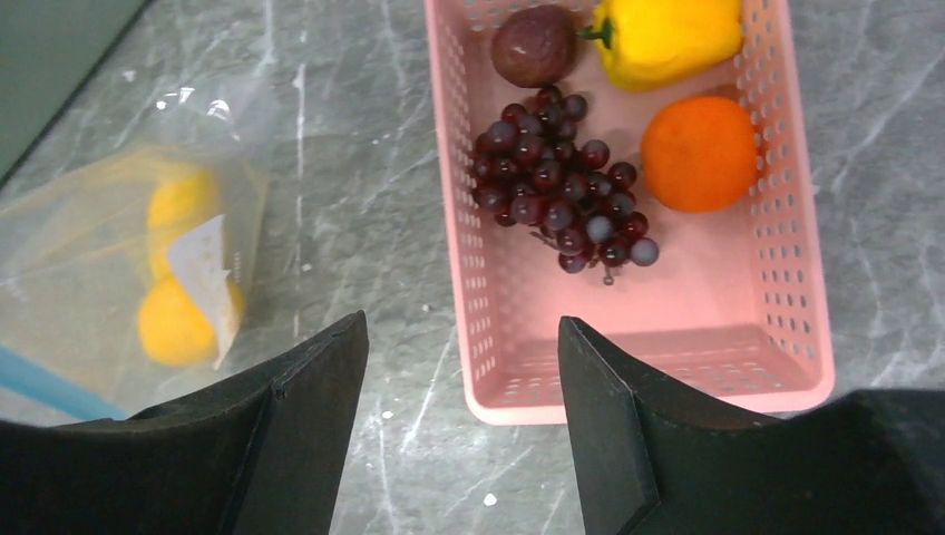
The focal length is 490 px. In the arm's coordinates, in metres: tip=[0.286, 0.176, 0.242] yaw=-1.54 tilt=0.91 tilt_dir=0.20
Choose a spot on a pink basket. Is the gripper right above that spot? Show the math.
Pink basket: at (717, 314)
Spot straight below the gripper: (538, 297)
Offset right in the picture ~ 0.131 m
Offset up in the picture ~ -0.013 m
Picture right, in the arm's axes = (cos(yaw), sin(yaw)) = (cos(-1.54), sin(-1.54)) = (0.031, -1.000)
Picture up, in the arm's axes = (-sin(yaw), cos(yaw)) = (1.000, 0.031)
Move = offset right * picture right + offset up * picture up = 0.131 * (0.031, -1.000) + (-0.013) * (1.000, 0.031) = (-0.009, -0.131) m
Goal = tip + move = (0.286, 0.176) + (-0.009, -0.131) = (0.277, 0.045) m
Length of the move = sqrt((-0.009)**2 + (-0.131)**2) = 0.131 m
Lined up (within 0.02 m)? 0.131 >= 0.02, so no
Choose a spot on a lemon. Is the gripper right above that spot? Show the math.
Lemon: at (175, 329)
Spot straight below the gripper: (538, 297)
Offset right in the picture ~ -0.241 m
Offset up in the picture ~ -0.022 m
Picture right, in the arm's axes = (cos(yaw), sin(yaw)) = (cos(-1.54), sin(-1.54)) = (0.031, -1.000)
Picture up, in the arm's axes = (-sin(yaw), cos(yaw)) = (1.000, 0.031)
Move = offset right * picture right + offset up * picture up = -0.241 * (0.031, -1.000) + (-0.022) * (1.000, 0.031) = (-0.029, 0.240) m
Goal = tip + move = (0.286, 0.176) + (-0.029, 0.240) = (0.257, 0.416) m
Length of the move = sqrt((-0.029)**2 + 0.240**2) = 0.242 m
Lined up (within 0.02 m)? 0.242 >= 0.02, so no
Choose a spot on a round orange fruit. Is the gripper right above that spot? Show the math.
Round orange fruit: at (697, 147)
Spot straight below the gripper: (538, 297)
Offset right in the picture ~ 0.103 m
Offset up in the picture ~ 0.093 m
Picture right, in the arm's axes = (cos(yaw), sin(yaw)) = (cos(-1.54), sin(-1.54)) = (0.031, -1.000)
Picture up, in the arm's axes = (-sin(yaw), cos(yaw)) = (1.000, 0.031)
Move = offset right * picture right + offset up * picture up = 0.103 * (0.031, -1.000) + 0.093 * (1.000, 0.031) = (0.096, -0.100) m
Goal = tip + move = (0.286, 0.176) + (0.096, -0.100) = (0.382, 0.076) m
Length of the move = sqrt(0.096**2 + (-0.100)**2) = 0.139 m
Lined up (within 0.02 m)? 0.139 >= 0.02, so no
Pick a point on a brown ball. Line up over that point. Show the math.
Brown ball: at (536, 38)
Spot straight below the gripper: (538, 297)
Offset right in the picture ~ 0.005 m
Offset up in the picture ~ 0.177 m
Picture right, in the arm's axes = (cos(yaw), sin(yaw)) = (cos(-1.54), sin(-1.54)) = (0.031, -1.000)
Picture up, in the arm's axes = (-sin(yaw), cos(yaw)) = (1.000, 0.031)
Move = offset right * picture right + offset up * picture up = 0.005 * (0.031, -1.000) + 0.177 * (1.000, 0.031) = (0.177, 0.000) m
Goal = tip + move = (0.286, 0.176) + (0.177, 0.000) = (0.463, 0.176) m
Length of the move = sqrt(0.177**2 + 0.000**2) = 0.177 m
Lined up before moving (within 0.02 m)? 0.177 >= 0.02, so no
